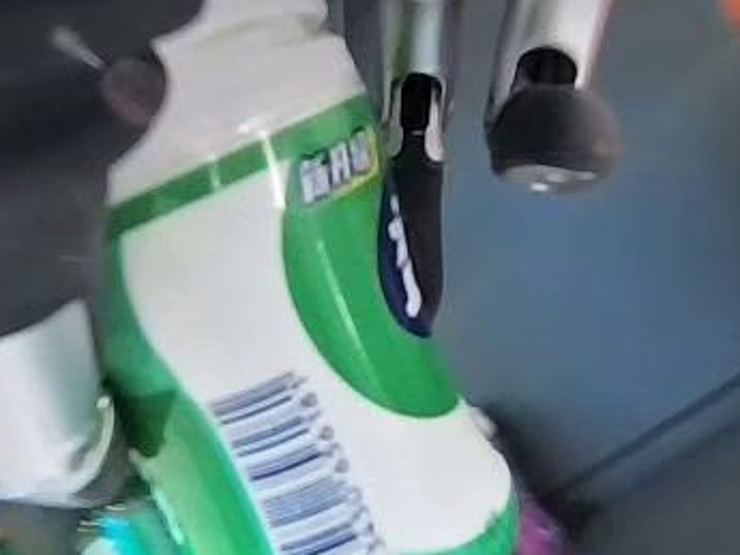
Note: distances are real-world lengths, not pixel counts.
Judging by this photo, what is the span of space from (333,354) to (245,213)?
0.072 feet

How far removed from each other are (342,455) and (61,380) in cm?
3.6

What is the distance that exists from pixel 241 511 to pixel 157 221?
0.040m

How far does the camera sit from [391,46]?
5.47 inches

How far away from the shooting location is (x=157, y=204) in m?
0.084

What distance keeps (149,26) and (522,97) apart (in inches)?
3.03

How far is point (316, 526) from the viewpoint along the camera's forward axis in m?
0.091

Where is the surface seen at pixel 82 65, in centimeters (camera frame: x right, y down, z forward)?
(-2.5, -1.8, 5.7)

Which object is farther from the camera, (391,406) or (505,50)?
(505,50)

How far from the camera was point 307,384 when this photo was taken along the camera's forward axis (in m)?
0.090

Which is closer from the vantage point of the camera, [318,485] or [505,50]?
[318,485]

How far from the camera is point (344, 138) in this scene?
0.088 meters

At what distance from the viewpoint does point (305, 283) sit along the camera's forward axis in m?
0.088

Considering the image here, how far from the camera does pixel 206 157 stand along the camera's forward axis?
0.082 metres

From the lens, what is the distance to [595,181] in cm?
11.4

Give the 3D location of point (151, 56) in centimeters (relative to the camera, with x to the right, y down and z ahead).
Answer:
(-2.1, -2.2, 6.5)

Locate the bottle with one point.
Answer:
(282,410)
